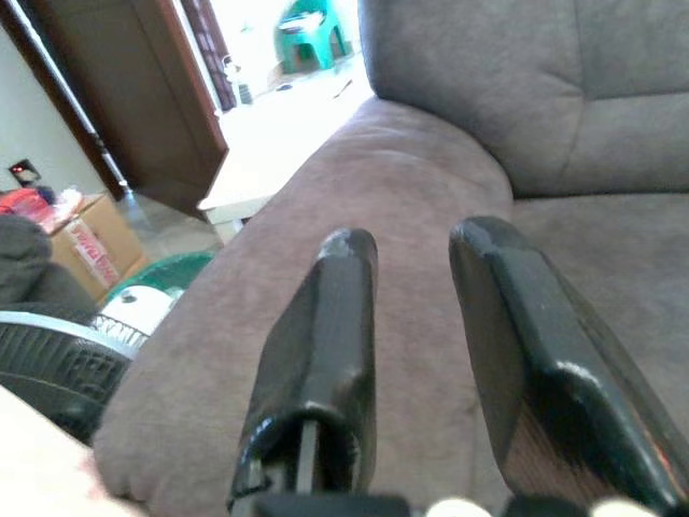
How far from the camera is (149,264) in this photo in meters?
1.099

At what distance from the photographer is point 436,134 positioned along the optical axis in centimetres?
58.1

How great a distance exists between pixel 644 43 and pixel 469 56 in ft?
0.636

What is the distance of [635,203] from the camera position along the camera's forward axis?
0.537 metres

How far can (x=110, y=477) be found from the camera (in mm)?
298

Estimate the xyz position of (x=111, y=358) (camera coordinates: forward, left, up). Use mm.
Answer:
(543, 290, -136)

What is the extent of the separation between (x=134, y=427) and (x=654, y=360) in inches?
16.24

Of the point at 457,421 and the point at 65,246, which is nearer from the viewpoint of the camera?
the point at 457,421

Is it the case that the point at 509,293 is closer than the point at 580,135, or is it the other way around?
the point at 509,293

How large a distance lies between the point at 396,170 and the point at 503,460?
1.460ft

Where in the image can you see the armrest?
(355, 204)

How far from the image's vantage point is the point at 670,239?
468 millimetres

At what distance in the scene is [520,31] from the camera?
53.4 centimetres

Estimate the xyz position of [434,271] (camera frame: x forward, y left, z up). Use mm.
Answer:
(397, -84, -20)

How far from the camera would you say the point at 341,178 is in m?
0.489

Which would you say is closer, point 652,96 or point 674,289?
point 674,289

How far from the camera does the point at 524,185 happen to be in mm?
602

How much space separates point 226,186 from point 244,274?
27.92 inches
